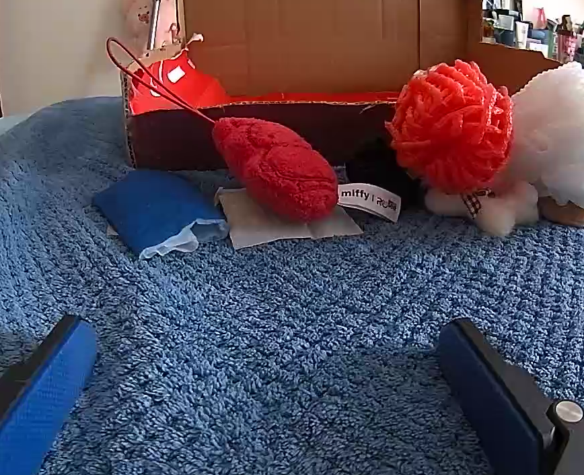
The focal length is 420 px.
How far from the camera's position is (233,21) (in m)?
0.414

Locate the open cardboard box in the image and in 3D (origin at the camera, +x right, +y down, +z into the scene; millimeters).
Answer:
(322, 36), at (38, -227, 432)

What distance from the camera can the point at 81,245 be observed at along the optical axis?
6.13 inches

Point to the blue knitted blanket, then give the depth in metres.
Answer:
[268,413], 0.093 metres

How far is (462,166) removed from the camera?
161mm

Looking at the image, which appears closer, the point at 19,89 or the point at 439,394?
the point at 439,394

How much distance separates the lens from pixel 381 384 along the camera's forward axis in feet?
0.330

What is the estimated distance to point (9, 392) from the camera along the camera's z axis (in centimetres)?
6.7

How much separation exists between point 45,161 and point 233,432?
0.246 metres

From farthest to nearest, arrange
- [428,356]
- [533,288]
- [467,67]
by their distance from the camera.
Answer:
[467,67]
[533,288]
[428,356]

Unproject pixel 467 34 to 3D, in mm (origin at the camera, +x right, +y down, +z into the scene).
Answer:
(224, -245, 439)

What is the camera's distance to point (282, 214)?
167mm

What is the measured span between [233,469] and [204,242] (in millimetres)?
102

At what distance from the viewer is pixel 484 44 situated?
408mm

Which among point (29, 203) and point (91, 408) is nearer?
point (91, 408)

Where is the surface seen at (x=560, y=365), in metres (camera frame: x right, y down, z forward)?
(0.079, 0.039, 0.100)

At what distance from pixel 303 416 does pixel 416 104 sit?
5.40 inches

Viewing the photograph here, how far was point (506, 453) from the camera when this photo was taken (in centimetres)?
6.9

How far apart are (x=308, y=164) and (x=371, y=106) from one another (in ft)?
0.238
